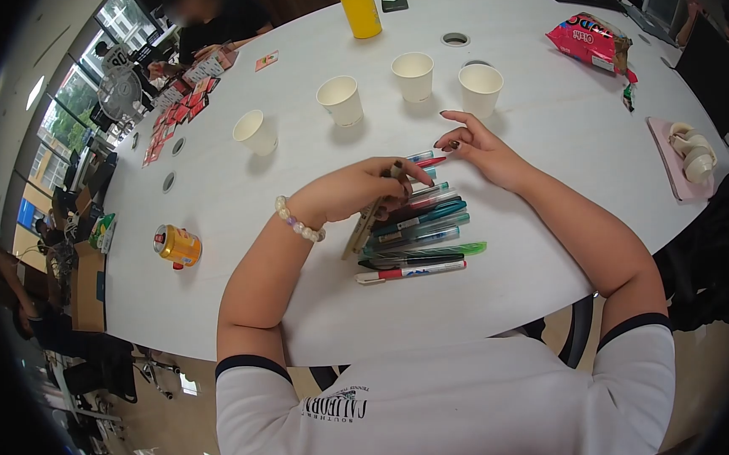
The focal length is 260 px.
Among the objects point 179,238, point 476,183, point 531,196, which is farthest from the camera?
point 179,238

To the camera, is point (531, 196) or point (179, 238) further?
point (179, 238)

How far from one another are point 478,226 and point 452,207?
4.4cm

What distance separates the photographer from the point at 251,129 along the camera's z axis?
1.296ft

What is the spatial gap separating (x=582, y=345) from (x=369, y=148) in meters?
0.58

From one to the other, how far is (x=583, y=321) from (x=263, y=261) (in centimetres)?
56.4

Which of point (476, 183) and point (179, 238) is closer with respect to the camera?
point (476, 183)

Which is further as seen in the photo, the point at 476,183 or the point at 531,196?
the point at 476,183

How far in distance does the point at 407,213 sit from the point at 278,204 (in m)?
0.17

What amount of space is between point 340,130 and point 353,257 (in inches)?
8.66

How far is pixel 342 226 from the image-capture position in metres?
0.38

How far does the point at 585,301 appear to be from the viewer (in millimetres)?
348

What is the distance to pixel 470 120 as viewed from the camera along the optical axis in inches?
11.68

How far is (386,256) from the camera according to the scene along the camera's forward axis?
0.34m

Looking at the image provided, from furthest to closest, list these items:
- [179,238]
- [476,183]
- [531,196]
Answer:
[179,238]
[476,183]
[531,196]

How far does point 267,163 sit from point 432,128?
30.2 cm

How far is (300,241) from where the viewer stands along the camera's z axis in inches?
11.37

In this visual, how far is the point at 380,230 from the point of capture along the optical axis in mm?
346

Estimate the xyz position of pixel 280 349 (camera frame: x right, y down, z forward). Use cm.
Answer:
(-11.5, 16.8, 31.3)

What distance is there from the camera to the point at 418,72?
1.186ft

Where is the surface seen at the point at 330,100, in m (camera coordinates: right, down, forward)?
(-0.057, -0.202, 0.379)

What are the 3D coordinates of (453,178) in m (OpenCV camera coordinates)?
(0.126, -0.068, 0.349)

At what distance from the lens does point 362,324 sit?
31.6cm
